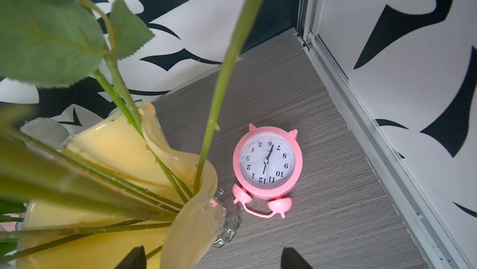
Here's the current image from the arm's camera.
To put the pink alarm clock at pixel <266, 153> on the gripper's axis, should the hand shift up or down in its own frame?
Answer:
Down
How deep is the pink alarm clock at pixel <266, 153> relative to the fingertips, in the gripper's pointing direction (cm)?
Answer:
Approx. 20.1 centimetres
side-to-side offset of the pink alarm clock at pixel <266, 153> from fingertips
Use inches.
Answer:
2.9 inches to the right
